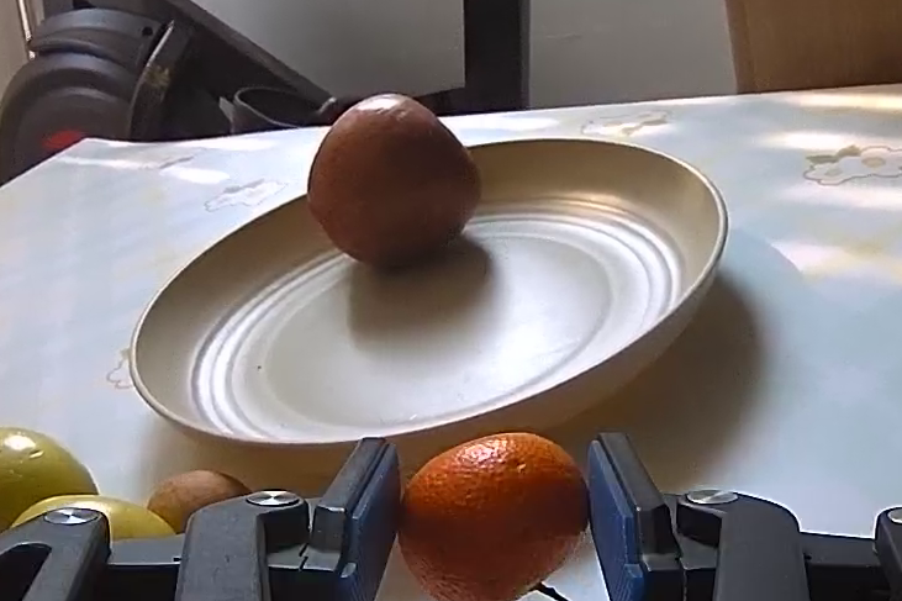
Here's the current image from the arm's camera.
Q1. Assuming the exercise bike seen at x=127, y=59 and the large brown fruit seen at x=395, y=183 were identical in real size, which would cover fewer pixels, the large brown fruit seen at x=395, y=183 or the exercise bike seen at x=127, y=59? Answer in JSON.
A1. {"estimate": "the exercise bike"}

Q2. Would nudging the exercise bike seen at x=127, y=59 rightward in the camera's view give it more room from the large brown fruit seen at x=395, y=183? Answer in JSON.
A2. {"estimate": "no"}

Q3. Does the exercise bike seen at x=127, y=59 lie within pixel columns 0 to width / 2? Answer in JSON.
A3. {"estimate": "yes"}

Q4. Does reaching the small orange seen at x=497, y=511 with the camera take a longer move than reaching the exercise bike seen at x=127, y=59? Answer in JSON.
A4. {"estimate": "no"}

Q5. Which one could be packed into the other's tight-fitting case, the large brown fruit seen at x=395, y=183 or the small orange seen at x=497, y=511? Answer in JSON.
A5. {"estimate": "the small orange"}

